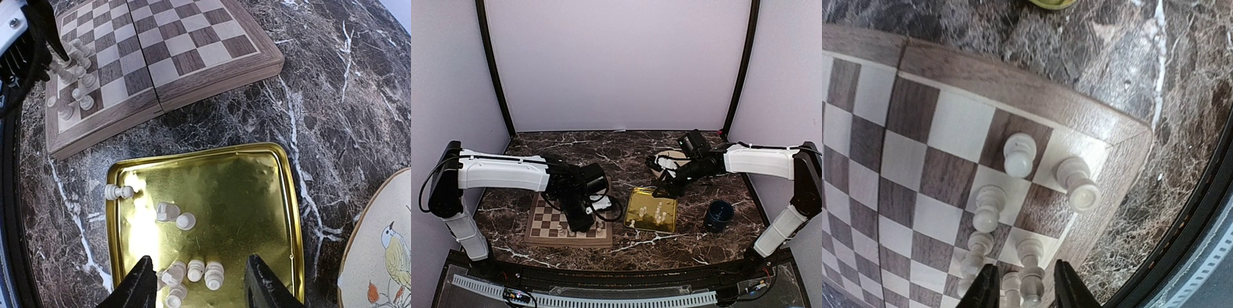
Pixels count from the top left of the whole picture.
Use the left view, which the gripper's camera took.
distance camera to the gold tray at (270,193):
195 millimetres
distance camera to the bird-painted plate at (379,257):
154 millimetres
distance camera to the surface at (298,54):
241 millimetres
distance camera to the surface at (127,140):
229 millimetres
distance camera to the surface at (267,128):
217 millimetres
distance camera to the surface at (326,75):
229 millimetres
